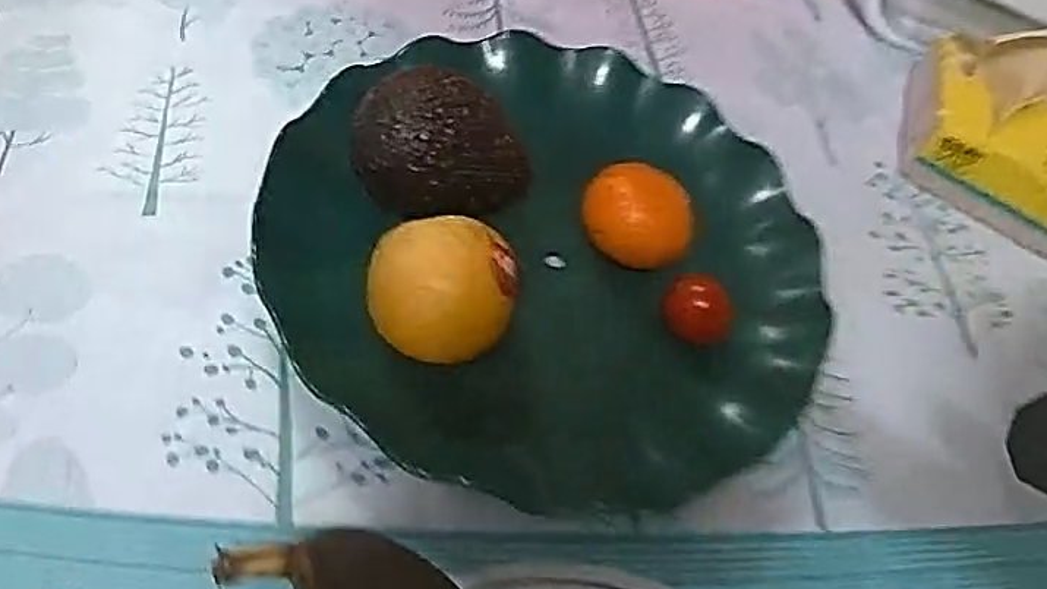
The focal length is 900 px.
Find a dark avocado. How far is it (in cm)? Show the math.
Pixel: (432, 141)
Endpoints: (350, 142), (519, 142)
Size in the image = 519 − 350 = 169 px
Actual size ≈ 6.6 cm
Depth = focal length × actual size / size in the image = 900 × 6.6 / 169 = 35.1 cm
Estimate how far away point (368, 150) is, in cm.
33.6
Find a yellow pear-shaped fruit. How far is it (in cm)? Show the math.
Pixel: (441, 287)
Endpoints: (366, 290), (516, 290)
Size in the image = 516 − 366 = 150 px
Actual size ≈ 5.2 cm
Depth = focal length × actual size / size in the image = 900 × 5.2 / 150 = 31.2 cm
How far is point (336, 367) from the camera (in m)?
0.32
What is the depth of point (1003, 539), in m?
0.35
